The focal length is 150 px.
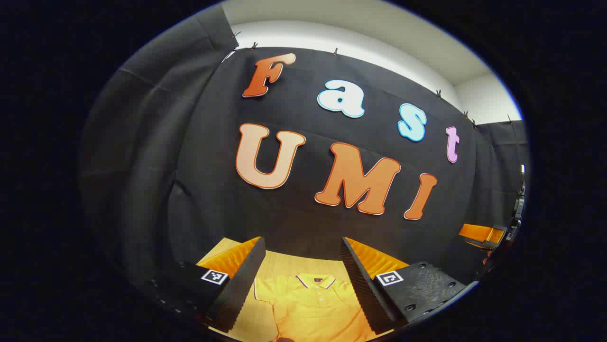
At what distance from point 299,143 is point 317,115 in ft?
0.567

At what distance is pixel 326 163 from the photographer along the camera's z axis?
0.678 metres

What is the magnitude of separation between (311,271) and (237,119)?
3.006 ft

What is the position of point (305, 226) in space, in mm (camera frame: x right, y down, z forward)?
(7, 293, 706)

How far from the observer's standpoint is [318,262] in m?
0.680

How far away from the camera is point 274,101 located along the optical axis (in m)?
0.654

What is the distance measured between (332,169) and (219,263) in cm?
62.8

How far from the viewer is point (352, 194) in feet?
2.217

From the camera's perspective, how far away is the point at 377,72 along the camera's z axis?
57.1cm

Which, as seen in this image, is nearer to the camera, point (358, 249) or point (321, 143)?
point (358, 249)

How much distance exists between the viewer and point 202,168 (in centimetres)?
62.4

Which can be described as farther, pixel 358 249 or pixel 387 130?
pixel 387 130

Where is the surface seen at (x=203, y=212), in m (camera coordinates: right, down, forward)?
(-0.523, 0.226, 0.641)

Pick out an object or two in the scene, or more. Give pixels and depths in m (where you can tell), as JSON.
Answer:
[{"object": "light wooden table", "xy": [294, 263], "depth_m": 0.637}, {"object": "yellow polo shirt", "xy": [312, 308]}]

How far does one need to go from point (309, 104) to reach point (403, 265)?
738 millimetres

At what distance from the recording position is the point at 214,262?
0.083 m

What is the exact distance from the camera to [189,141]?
22.55 inches
